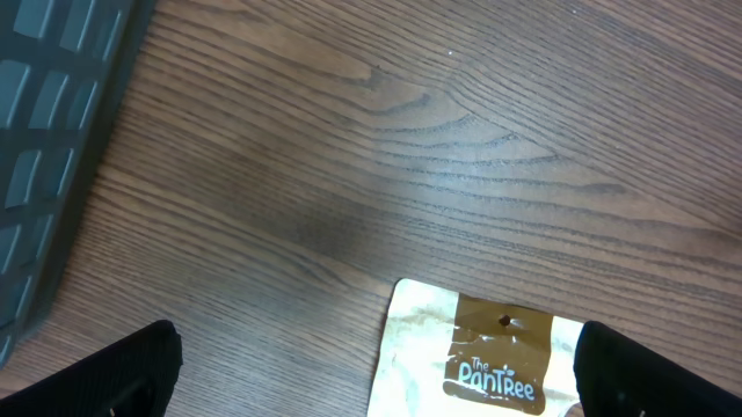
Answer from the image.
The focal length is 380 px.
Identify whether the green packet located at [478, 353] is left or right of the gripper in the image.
For the green packet located at [478, 353], it's right.
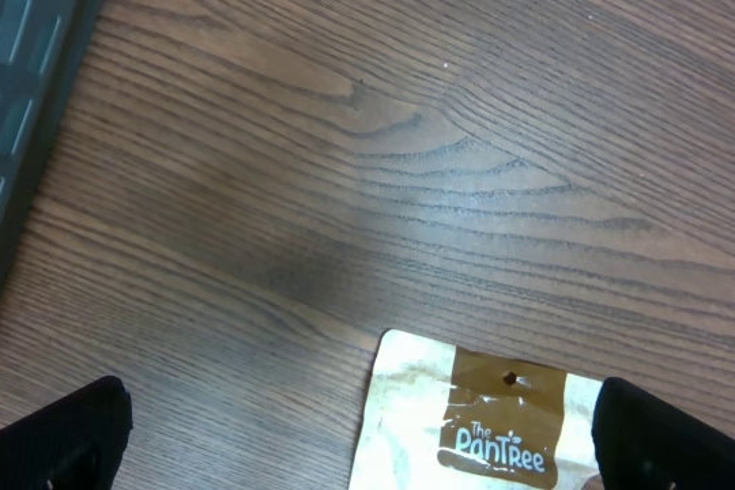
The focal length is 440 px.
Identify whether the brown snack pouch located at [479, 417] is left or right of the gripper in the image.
For the brown snack pouch located at [479, 417], it's right.
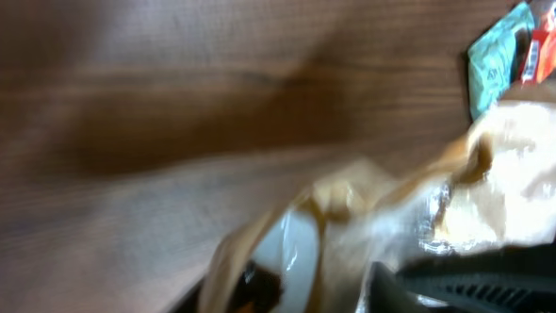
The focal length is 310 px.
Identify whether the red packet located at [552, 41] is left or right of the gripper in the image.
For the red packet located at [552, 41], it's right.
